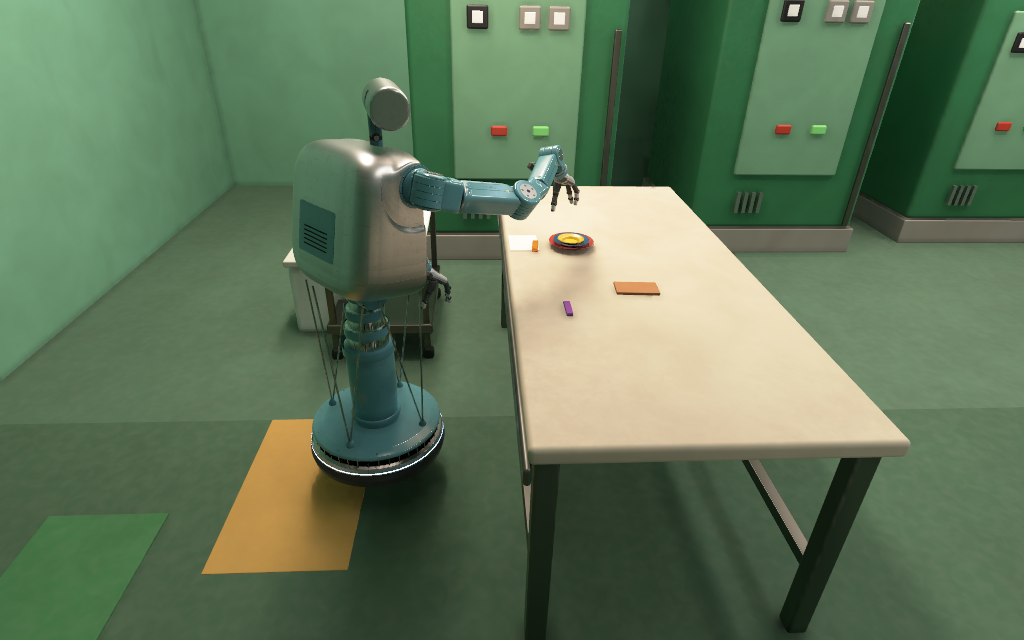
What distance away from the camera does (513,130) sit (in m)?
3.568

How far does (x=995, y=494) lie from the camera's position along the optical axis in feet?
7.252

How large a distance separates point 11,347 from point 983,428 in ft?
14.319

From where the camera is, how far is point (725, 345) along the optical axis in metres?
1.653

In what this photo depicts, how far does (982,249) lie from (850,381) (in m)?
3.893

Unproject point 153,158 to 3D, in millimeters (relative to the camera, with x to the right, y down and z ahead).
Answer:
(-2405, -1083, 3984)

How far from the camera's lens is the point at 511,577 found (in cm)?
185.7

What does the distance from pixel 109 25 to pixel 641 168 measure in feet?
13.282

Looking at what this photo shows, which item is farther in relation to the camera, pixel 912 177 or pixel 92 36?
pixel 912 177

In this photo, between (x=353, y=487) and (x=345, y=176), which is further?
(x=353, y=487)

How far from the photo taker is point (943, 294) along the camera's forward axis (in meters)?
3.685

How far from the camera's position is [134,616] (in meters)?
1.718

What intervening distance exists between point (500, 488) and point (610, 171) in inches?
90.93

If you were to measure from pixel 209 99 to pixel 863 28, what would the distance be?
185.96 inches

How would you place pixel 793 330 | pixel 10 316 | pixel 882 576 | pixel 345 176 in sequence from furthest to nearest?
pixel 10 316 > pixel 882 576 > pixel 793 330 > pixel 345 176

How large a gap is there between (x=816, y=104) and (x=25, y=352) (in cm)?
457.4

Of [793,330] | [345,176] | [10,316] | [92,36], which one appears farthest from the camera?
[92,36]

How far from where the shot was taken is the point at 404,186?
161.9 centimetres

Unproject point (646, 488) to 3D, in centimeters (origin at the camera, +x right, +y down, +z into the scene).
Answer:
(49.8, 62.4, 219.8)

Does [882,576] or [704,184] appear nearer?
[882,576]

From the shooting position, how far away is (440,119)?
11.608 feet

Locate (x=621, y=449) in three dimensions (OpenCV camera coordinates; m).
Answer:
(0.236, 0.280, 1.283)

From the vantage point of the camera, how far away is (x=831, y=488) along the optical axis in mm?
1495
